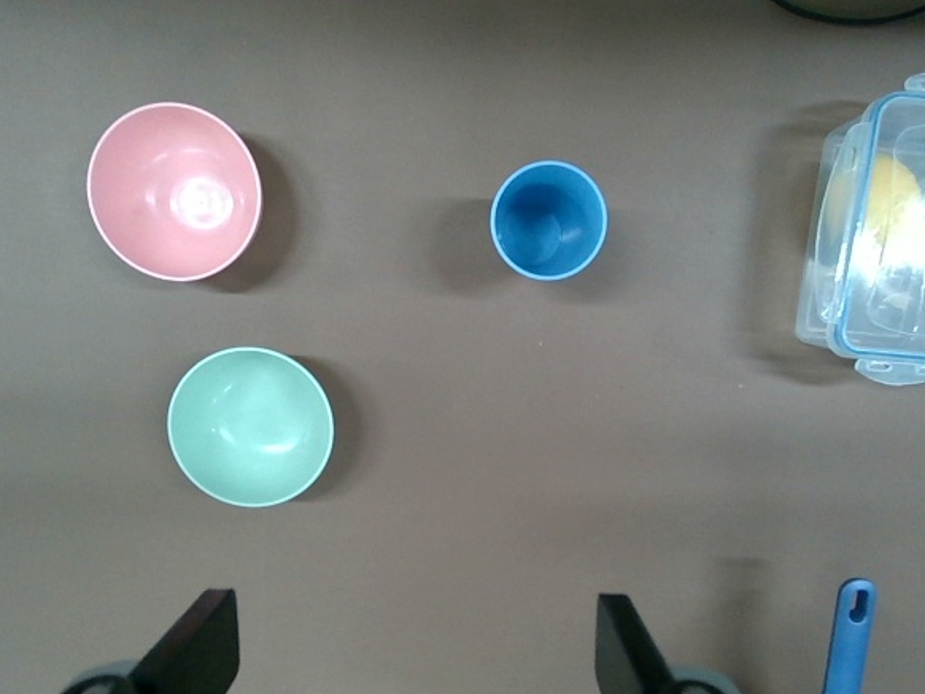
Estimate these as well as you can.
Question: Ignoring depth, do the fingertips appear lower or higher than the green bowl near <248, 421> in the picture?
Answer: The fingertips are lower in the picture.

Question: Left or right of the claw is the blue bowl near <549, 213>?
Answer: Right, judging by the image.

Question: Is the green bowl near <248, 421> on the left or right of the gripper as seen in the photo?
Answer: For the green bowl near <248, 421>, it's left.

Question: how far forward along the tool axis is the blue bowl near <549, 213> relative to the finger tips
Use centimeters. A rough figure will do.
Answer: 39 cm from the fingertips.

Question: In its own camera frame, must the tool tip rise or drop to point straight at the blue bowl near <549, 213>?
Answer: It has to go up to point at the blue bowl near <549, 213>.

